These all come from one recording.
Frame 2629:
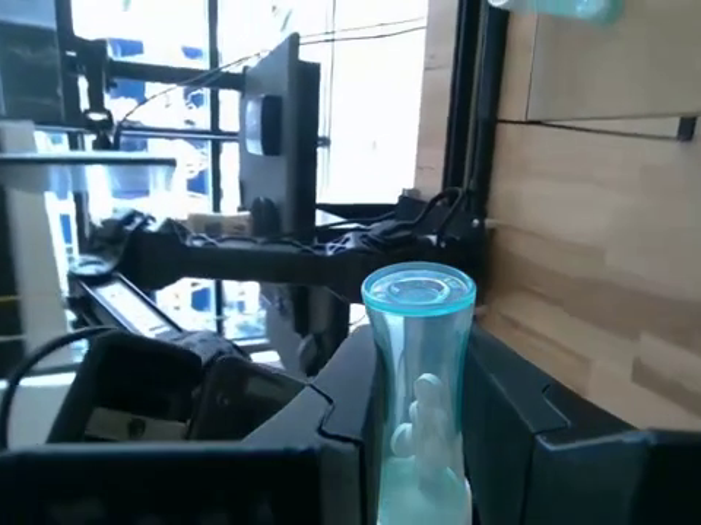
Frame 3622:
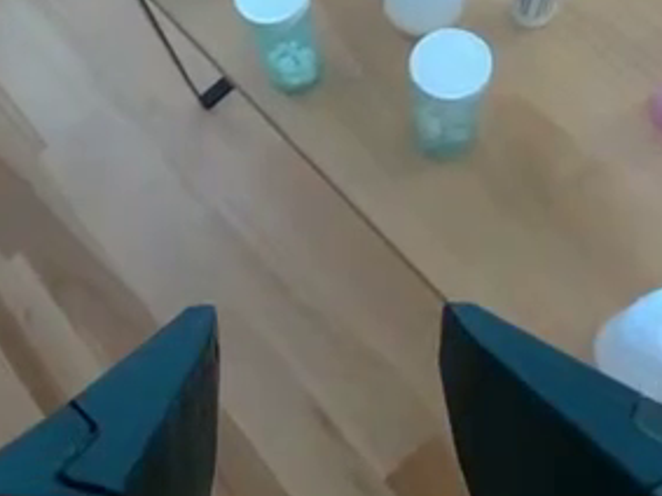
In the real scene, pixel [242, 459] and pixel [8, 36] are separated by 337 mm, point to point.
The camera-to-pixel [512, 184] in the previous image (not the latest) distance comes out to 512 mm.
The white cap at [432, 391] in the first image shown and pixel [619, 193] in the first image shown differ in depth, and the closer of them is the white cap at [432, 391] in the first image shown.
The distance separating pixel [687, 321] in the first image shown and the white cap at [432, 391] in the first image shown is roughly 338 mm.
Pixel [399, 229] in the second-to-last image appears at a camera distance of 568 mm.
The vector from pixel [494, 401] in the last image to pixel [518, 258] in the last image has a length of 212 mm.
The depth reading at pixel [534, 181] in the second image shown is 302 mm.
